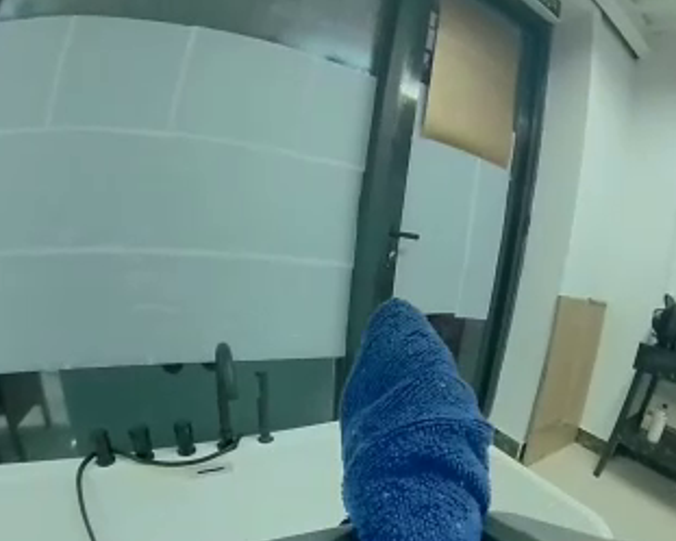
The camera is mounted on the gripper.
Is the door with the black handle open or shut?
The door appears to be shut.
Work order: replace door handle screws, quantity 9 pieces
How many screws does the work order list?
9 pieces
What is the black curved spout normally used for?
It is used for running water into the tub.
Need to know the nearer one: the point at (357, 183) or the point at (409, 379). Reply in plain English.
It looks like the point at (409, 379) is nearer.
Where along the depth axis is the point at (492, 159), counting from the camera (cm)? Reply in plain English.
Close to 152 cm.
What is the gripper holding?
a blue cloth
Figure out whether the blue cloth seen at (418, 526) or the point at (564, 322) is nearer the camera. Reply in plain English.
The closer one is the blue cloth seen at (418, 526).
